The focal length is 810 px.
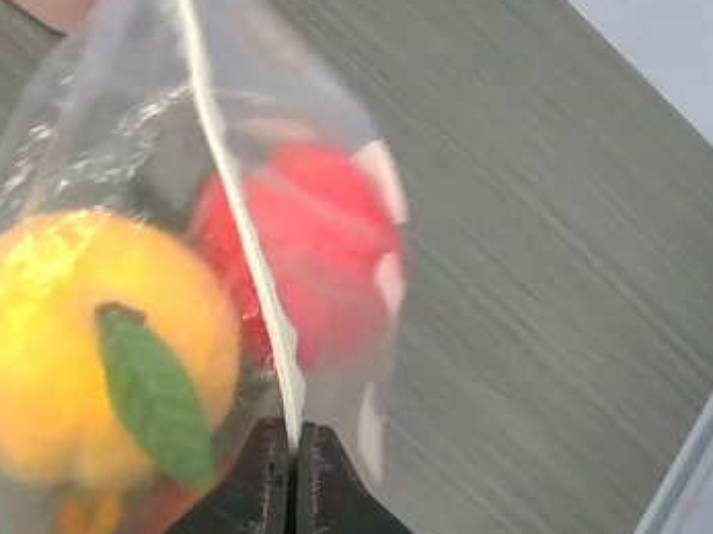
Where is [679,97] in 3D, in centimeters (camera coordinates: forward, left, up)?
(58.8, -22.5, 11.7)

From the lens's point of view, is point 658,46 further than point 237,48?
Yes

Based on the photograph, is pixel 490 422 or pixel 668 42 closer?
pixel 490 422

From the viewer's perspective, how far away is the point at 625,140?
0.566 meters

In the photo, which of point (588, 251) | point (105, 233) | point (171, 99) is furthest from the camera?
point (588, 251)

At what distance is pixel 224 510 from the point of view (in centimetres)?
9.8

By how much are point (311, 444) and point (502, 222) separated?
1.307 feet

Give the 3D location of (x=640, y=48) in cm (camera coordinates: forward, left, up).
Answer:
(58.2, -19.5, 15.0)

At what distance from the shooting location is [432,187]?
0.496 metres

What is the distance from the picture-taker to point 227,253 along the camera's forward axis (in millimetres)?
198

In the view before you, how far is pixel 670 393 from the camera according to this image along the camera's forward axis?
51.6 cm

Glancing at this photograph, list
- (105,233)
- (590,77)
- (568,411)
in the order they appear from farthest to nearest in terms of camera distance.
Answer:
1. (590,77)
2. (568,411)
3. (105,233)

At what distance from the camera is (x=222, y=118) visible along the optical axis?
8.38 inches

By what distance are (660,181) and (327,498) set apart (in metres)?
0.516

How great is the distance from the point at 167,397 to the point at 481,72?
0.412m

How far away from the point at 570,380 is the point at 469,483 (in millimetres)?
95

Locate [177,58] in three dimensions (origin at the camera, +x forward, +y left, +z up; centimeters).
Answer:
(22.1, 4.8, 5.6)

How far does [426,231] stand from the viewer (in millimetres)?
486

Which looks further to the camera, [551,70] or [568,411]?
[551,70]

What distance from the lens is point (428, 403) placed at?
0.451 metres

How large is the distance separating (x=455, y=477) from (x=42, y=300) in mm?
309

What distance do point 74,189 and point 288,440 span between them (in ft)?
0.355

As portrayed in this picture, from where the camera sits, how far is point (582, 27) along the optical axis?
1.912 feet
